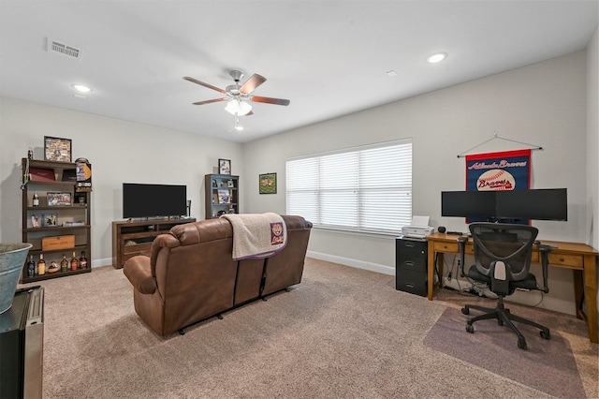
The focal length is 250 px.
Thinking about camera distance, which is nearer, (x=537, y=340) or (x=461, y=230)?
(x=537, y=340)

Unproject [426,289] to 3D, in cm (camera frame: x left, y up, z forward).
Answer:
(-156, -111, 312)

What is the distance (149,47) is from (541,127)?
164 inches

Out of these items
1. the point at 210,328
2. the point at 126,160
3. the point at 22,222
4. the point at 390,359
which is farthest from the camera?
the point at 126,160

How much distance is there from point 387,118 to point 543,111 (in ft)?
5.96

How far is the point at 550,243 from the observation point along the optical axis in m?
2.52

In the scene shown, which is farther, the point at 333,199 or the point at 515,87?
the point at 333,199

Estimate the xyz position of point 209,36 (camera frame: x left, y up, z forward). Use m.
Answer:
(0.83, 1.49, 2.32)

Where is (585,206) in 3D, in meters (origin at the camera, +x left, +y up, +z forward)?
(-2.86, -0.07, 2.54)

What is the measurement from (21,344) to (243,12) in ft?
7.72

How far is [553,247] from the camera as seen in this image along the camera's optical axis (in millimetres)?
2291

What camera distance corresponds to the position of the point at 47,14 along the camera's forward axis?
2047 mm

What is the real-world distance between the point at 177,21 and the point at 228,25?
0.42 metres

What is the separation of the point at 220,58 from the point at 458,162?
3139 millimetres

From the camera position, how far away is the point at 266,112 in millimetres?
4387

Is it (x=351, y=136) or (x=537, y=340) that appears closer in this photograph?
(x=537, y=340)

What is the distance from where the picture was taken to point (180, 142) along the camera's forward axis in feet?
18.1

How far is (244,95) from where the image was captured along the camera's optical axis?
2.95m

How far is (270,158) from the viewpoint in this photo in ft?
19.8

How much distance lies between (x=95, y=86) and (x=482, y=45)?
4.53 meters

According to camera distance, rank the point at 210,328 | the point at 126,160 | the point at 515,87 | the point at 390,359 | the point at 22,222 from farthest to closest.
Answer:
the point at 126,160 > the point at 22,222 > the point at 515,87 > the point at 210,328 > the point at 390,359

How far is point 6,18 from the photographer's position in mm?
2076

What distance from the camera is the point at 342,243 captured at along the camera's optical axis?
4672 millimetres
